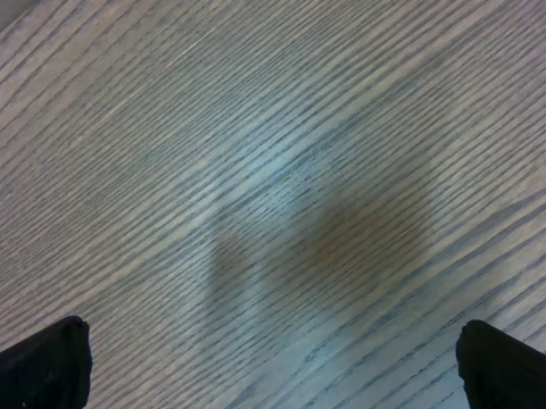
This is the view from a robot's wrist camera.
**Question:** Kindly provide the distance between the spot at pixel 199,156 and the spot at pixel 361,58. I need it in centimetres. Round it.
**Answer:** 10 centimetres.

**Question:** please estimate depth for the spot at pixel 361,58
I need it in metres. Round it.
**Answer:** 0.19 metres.

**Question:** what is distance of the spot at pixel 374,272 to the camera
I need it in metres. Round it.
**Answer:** 0.19 metres.

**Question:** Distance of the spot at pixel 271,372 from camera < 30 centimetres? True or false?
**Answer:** True.

